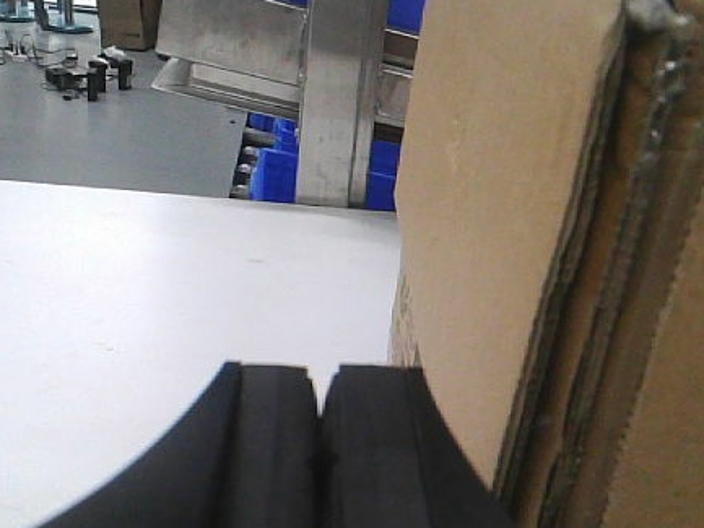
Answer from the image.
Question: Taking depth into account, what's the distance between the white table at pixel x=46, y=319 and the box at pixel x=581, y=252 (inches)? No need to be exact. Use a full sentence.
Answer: The segment joining the white table at pixel x=46, y=319 and the box at pixel x=581, y=252 has a length of 17 inches.

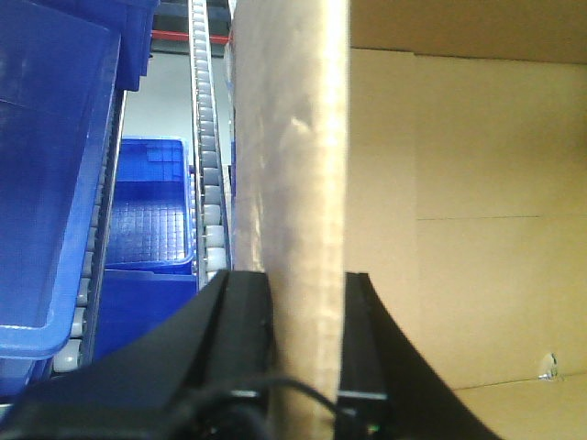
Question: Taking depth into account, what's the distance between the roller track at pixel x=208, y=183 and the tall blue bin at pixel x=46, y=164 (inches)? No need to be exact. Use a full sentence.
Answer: The segment joining the roller track at pixel x=208, y=183 and the tall blue bin at pixel x=46, y=164 has a length of 8 inches.

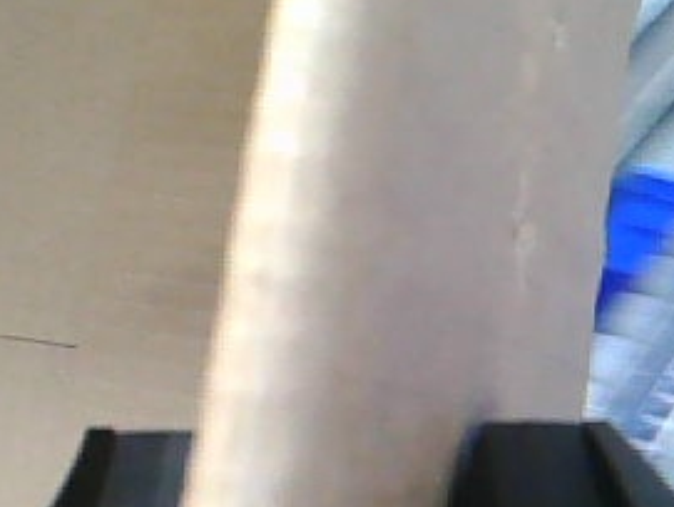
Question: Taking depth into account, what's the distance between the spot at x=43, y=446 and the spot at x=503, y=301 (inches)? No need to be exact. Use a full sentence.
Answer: The segment joining the spot at x=43, y=446 and the spot at x=503, y=301 has a length of 9 inches.

